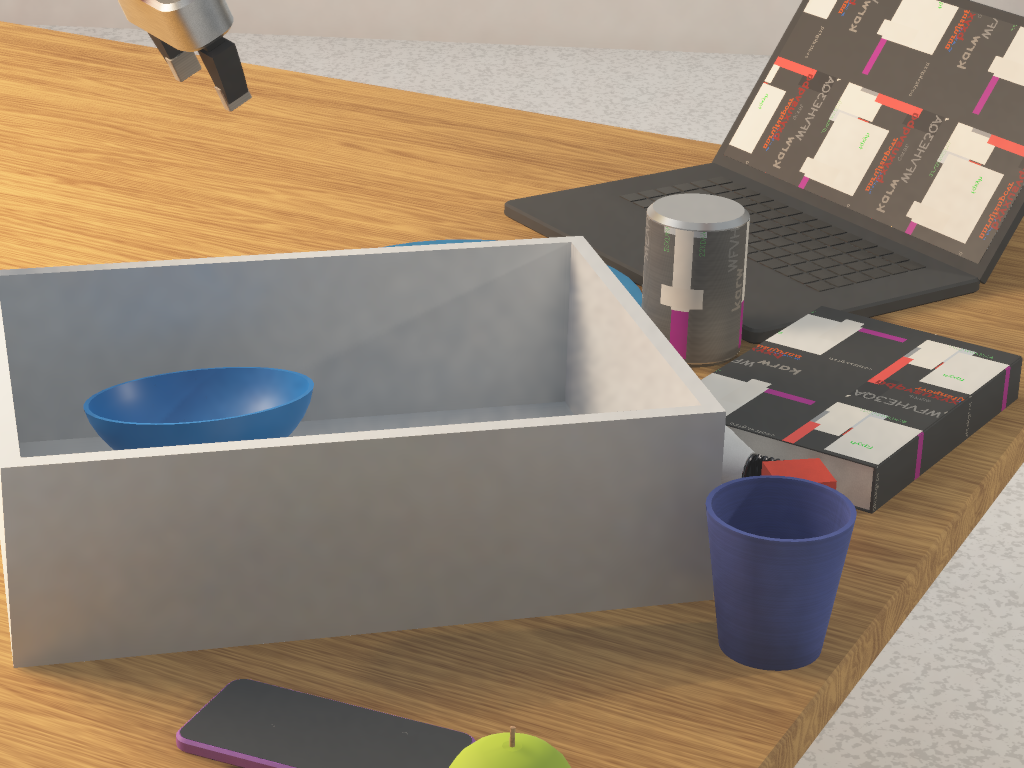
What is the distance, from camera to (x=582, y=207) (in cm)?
196.4

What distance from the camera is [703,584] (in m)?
1.35

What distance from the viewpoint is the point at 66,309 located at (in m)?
1.49

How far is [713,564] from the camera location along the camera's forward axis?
1277 millimetres

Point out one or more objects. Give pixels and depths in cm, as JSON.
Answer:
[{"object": "laptop", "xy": [849, 164], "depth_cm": 197.2}, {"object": "can", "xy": [697, 274], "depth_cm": 164.5}]

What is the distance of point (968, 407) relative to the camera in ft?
5.12

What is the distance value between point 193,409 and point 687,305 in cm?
38.1

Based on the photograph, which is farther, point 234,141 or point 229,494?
point 234,141

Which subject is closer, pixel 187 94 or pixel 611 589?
pixel 611 589

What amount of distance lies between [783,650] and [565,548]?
5.38 inches

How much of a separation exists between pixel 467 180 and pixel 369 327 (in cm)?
53.5

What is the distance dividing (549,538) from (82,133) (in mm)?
1001

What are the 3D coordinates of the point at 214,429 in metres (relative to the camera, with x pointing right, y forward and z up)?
(-0.174, 1.354, -0.027)

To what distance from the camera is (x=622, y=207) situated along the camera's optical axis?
6.454 ft

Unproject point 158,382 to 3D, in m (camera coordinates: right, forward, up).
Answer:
(-0.224, 1.473, 0.001)

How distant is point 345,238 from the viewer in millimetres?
1912

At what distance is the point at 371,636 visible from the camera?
4.274 feet

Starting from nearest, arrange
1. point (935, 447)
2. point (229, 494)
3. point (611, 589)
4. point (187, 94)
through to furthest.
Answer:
point (229, 494), point (611, 589), point (935, 447), point (187, 94)
